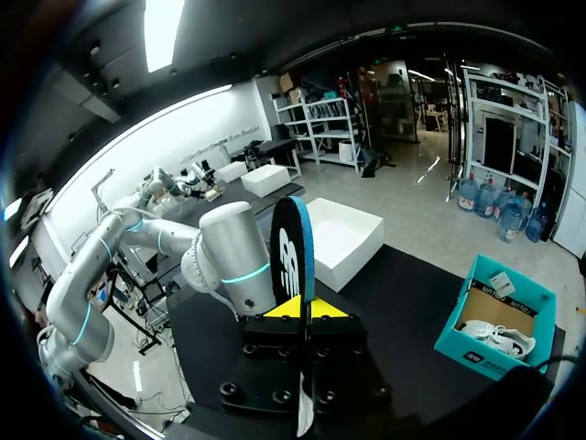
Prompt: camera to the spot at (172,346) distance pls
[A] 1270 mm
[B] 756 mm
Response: A

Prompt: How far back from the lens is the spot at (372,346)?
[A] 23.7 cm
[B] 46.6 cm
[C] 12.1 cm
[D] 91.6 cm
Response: B

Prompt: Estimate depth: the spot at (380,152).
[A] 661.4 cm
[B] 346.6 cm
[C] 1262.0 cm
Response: B

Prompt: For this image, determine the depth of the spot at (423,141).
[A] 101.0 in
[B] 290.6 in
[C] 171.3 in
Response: C

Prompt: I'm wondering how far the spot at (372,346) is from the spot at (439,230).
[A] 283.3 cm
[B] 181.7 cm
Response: B

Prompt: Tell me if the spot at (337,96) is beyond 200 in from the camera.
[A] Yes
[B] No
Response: B

